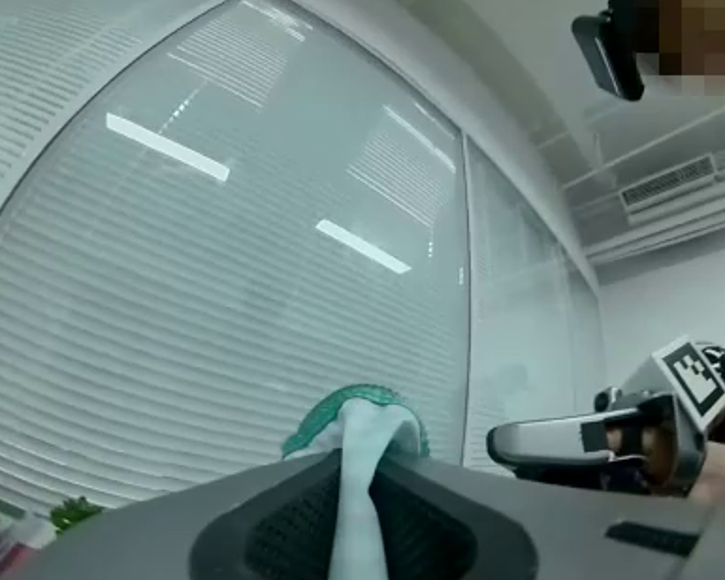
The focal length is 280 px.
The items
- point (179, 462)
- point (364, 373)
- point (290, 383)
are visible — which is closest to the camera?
point (179, 462)

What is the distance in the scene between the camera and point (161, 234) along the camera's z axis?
41.3 cm

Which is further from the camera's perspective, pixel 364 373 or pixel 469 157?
pixel 469 157

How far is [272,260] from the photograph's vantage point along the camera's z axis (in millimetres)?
528

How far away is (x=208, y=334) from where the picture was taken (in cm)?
42.4

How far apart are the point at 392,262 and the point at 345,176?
0.255 meters

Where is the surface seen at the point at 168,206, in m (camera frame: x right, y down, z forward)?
(-0.339, -0.152, 0.430)

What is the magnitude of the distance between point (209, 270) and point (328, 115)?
0.570m

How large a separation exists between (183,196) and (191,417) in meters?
0.382

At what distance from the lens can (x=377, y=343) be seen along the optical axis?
2.053 ft

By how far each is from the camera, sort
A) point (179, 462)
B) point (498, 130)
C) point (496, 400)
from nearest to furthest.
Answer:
point (179, 462) → point (496, 400) → point (498, 130)

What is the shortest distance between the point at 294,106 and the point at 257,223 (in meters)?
0.387

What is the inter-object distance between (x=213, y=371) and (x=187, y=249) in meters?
0.213

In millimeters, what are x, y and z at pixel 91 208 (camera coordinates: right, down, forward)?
(-440, -141, 345)

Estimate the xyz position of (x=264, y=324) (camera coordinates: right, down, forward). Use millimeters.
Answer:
(-175, 62, 487)

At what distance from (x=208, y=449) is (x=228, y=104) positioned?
0.709 metres

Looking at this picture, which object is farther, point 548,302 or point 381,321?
point 548,302

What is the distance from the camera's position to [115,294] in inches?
13.72

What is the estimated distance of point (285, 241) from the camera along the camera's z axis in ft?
1.824

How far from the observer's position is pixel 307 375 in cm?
51.1

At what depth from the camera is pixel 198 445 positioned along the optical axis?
36.7 cm

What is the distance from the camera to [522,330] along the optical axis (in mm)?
1050
